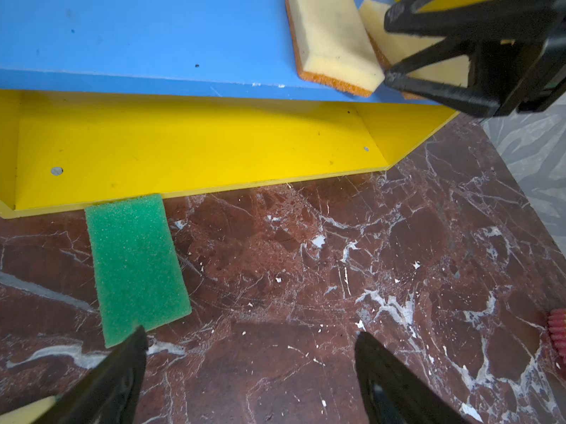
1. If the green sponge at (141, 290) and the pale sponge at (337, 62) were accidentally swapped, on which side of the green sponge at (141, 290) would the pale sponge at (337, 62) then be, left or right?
left
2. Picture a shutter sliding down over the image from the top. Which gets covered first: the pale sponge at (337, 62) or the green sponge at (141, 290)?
the pale sponge
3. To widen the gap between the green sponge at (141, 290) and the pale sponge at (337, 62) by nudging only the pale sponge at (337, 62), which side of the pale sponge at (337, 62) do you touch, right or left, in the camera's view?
left
